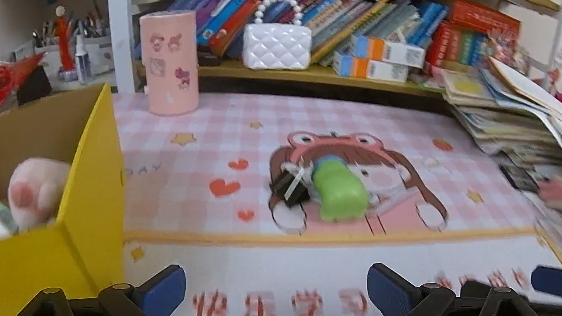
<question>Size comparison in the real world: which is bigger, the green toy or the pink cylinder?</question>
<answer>the pink cylinder</answer>
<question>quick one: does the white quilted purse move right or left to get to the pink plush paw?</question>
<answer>left</answer>
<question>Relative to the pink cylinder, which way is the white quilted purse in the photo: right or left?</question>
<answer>right</answer>
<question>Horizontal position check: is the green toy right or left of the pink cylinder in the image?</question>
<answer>right</answer>
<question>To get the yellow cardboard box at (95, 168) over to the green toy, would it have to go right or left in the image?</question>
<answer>right</answer>
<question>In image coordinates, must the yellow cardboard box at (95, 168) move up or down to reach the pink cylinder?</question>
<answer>up</answer>
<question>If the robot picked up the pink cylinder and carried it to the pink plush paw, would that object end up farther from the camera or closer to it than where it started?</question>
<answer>closer</answer>
